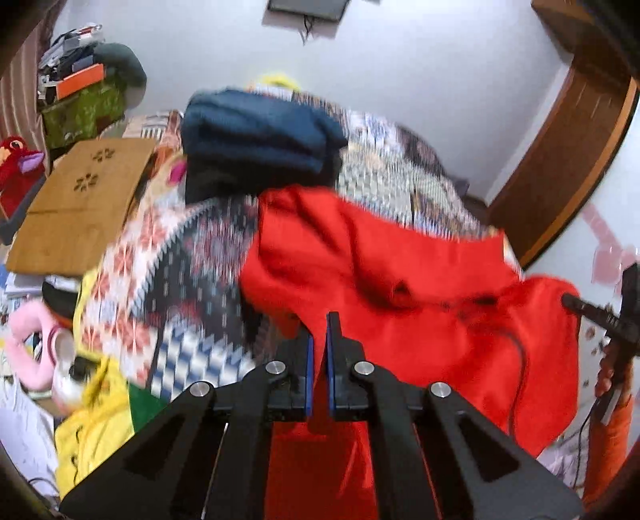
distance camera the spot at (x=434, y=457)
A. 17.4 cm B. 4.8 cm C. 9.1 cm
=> B
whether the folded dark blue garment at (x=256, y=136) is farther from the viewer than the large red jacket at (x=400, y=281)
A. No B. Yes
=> B
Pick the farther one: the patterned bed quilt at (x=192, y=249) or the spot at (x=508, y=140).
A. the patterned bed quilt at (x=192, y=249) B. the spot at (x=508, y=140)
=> B
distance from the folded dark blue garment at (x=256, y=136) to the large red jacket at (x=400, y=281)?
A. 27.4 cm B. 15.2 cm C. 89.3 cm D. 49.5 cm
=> A
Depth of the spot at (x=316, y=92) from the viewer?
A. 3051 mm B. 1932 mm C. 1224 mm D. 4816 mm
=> C
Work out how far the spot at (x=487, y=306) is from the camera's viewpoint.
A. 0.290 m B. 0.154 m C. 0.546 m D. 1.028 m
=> A
